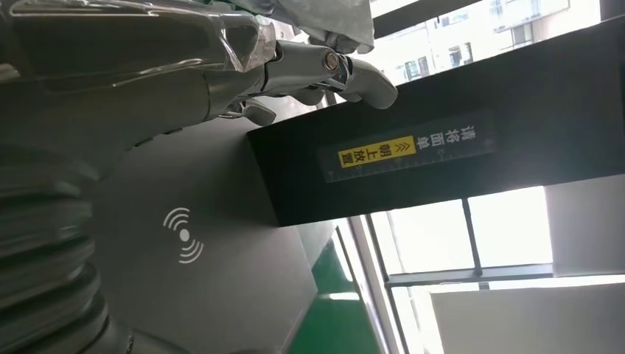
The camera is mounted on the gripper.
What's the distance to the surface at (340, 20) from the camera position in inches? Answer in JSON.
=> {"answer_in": 10.1}
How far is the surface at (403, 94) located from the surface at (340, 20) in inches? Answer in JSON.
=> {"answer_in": 5.7}
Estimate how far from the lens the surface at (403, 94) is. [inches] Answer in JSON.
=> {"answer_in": 14.6}
